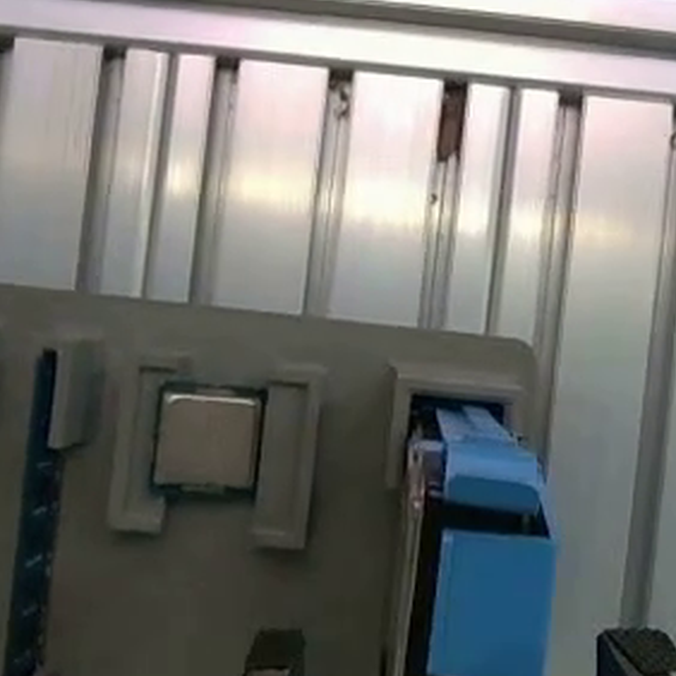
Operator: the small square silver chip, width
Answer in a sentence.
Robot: My estimate is 33 millimetres.
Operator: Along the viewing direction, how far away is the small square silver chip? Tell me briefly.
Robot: Roughly 309 millimetres.
